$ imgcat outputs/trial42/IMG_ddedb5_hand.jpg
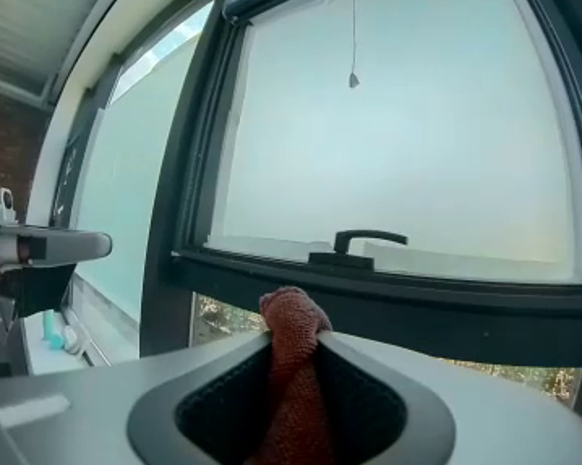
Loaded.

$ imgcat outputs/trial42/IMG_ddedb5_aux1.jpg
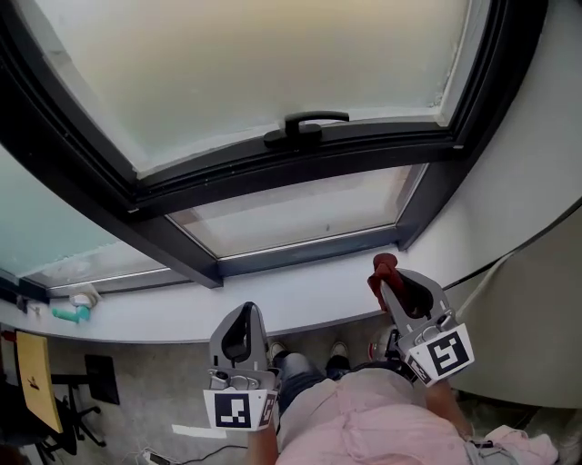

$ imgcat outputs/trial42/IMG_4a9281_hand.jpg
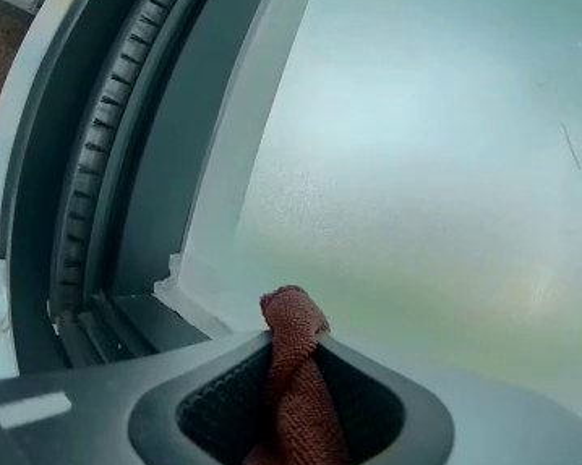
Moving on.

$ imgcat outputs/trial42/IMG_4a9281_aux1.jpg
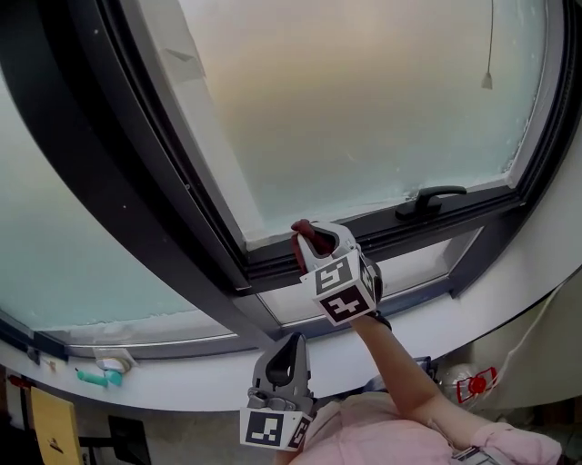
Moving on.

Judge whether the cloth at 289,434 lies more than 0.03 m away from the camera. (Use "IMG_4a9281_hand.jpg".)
yes
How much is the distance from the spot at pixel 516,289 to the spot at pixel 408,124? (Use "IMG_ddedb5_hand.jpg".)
I'd say 0.327 m.
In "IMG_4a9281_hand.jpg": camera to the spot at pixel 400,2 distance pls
Around 0.112 m.
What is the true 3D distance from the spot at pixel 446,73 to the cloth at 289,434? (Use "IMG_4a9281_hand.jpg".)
Looks like 0.184 m.
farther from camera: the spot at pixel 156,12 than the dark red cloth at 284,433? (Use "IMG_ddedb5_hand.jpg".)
yes
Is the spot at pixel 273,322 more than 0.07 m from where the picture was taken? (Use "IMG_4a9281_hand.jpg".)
yes
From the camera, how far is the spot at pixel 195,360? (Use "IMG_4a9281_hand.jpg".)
Estimated at 0.074 m.
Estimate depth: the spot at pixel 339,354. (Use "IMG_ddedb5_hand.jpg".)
Depth: 0.083 m.
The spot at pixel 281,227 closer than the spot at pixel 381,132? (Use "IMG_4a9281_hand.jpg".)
no
